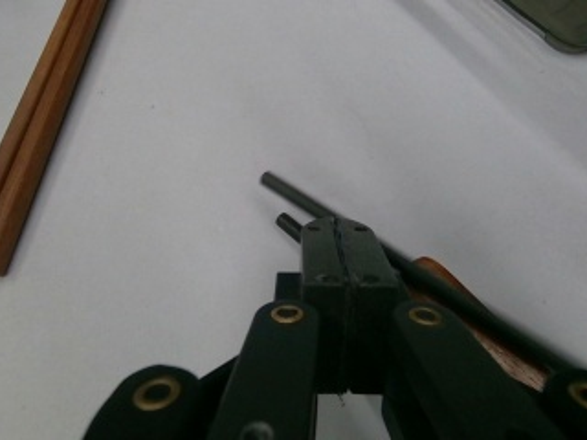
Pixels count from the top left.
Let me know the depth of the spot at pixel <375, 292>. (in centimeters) It's 6.9 cm away.
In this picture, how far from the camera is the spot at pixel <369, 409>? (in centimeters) It's about 9.6 cm away.
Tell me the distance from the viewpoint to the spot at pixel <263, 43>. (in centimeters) Depth: 15.0 cm.
